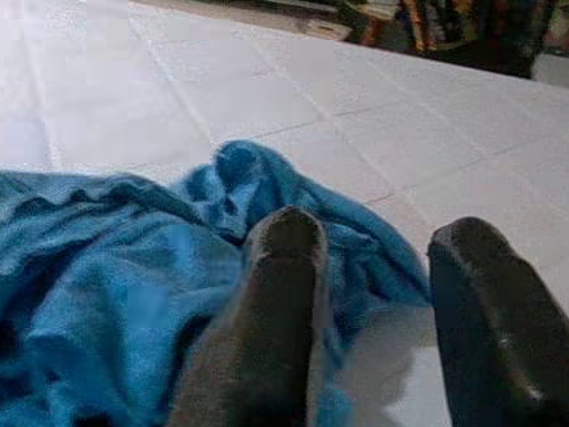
Input: How far from the camera would you say pixel (156,194) is?
A) 44 cm
B) 32 cm
C) 62 cm
D) 23 cm
Output: D)
Input: What depth does the camera see pixel (453,79) at?
A) 59 cm
B) 38 cm
Output: A)
Input: Let me know the depth of pixel (102,365).
A) 15 cm
B) 28 cm
C) 97 cm
D) 52 cm
Output: A)
Input: How far back from the lens is pixel (117,336)?
A) 16 cm
B) 6 cm
C) 10 cm
Output: A)
Input: 80 cm — is pixel (167,28) closer than that to the camera?
A) No
B) Yes
Output: B)
Input: How long would a straight line from pixel (443,193) to pixel (167,28) be?
A) 83 cm
B) 39 cm
Output: B)
Input: From this vantage point, how far off is pixel (443,193)?
A) 40 cm
B) 84 cm
C) 176 cm
D) 370 cm
Output: A)
Input: Tell me how far into the scene pixel (515,184) sits, measured from the camera.
A) 42 cm
B) 62 cm
C) 90 cm
D) 29 cm
Output: A)
